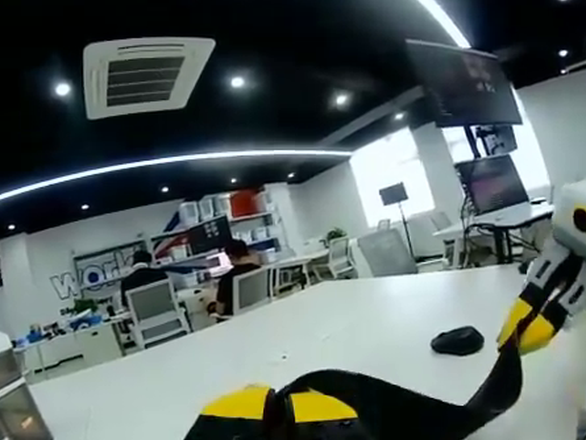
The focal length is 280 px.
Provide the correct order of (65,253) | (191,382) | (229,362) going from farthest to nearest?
(65,253)
(229,362)
(191,382)

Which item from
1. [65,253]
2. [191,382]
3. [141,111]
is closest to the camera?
[191,382]

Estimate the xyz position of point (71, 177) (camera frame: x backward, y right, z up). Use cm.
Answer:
(-269.8, -280.4, 65.8)

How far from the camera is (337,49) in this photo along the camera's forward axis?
261.0 cm

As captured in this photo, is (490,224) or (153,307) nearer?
(490,224)

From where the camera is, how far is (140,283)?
2.208 metres

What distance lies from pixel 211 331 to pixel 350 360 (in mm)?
658

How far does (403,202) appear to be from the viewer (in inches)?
211.97

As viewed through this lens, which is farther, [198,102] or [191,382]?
[198,102]

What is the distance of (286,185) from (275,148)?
66.19 inches

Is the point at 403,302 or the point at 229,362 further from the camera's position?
the point at 403,302

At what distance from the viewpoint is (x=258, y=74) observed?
2770 millimetres

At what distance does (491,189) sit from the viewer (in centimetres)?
88.5

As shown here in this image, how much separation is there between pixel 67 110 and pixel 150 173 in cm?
242.5

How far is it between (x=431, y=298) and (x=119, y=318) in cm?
251.5

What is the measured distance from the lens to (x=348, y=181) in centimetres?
605.6

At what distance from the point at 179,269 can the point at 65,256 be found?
7.535 ft

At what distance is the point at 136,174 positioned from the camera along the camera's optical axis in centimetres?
413.1

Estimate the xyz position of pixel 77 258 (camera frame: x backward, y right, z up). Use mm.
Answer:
(-3873, -3905, -575)

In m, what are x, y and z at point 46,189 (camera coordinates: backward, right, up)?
(-3.102, -3.884, 0.659)

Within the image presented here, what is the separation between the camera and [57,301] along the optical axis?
3.401m

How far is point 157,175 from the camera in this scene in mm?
4493

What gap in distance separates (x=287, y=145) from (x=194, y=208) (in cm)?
212.3
